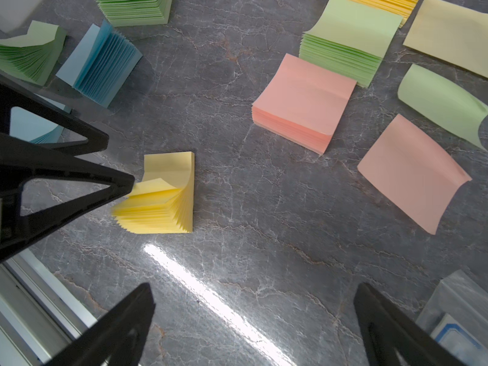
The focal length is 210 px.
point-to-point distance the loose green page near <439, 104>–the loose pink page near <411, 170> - 68 mm.
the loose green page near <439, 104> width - 40 mm.
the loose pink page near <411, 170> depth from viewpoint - 185 mm.
